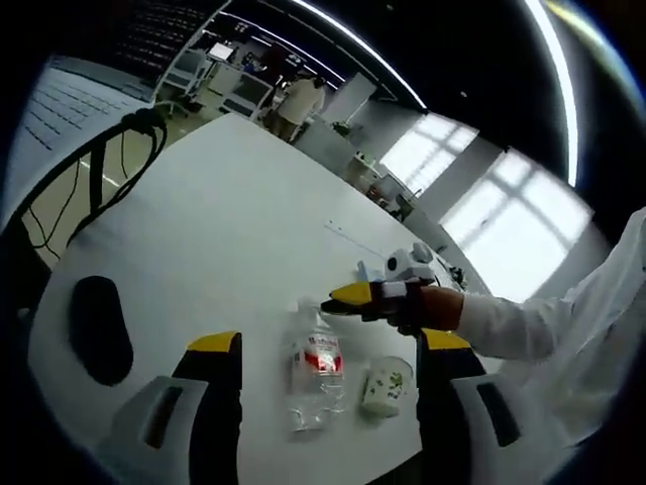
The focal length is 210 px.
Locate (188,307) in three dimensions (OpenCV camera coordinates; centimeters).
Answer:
(-15.8, 7.5, 19.0)

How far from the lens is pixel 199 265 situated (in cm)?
23.9

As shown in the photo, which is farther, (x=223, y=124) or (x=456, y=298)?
(x=223, y=124)

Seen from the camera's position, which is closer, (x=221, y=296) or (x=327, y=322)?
(x=221, y=296)

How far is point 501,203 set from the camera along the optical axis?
7.087 ft

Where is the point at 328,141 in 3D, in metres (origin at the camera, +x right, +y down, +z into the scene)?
(-0.009, -0.813, 1.631)

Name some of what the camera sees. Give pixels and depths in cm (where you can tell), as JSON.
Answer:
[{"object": "white paper cup", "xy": [388, 387], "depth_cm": 22.9}, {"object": "white sleeve", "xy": [555, 323]}, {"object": "clear plastic bottle", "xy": [317, 372]}]

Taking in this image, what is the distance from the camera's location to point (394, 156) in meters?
4.340

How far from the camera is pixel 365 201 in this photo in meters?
1.159

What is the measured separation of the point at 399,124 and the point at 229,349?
18.608 ft

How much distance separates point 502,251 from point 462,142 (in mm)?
2127

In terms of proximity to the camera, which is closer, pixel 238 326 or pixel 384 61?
pixel 238 326

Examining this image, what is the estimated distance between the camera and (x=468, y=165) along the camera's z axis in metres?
2.714

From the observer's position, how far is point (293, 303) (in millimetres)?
310

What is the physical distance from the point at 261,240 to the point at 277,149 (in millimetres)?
590

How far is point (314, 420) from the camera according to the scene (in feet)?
0.551

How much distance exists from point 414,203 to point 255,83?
2.996m

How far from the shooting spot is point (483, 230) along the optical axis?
2.288 m
